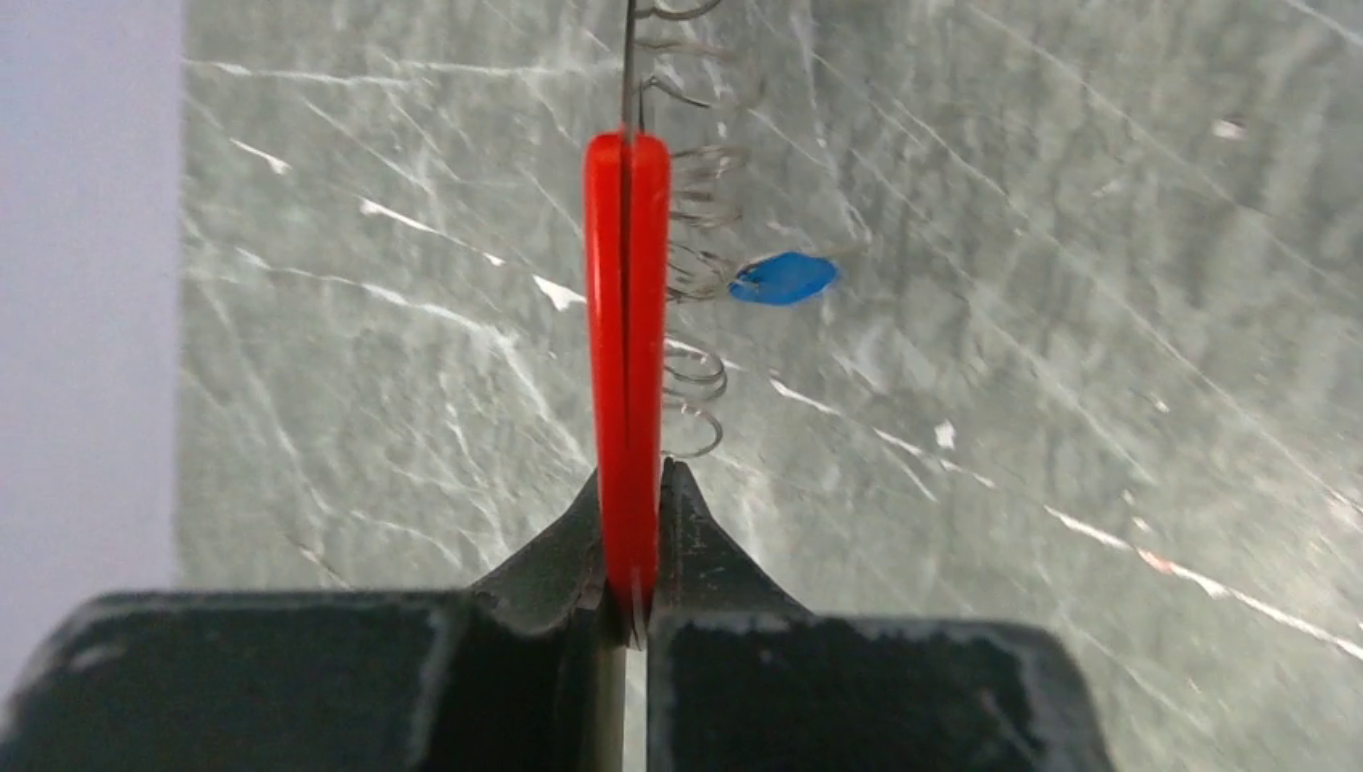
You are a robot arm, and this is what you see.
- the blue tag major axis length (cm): 3.8
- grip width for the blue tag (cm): 1.8
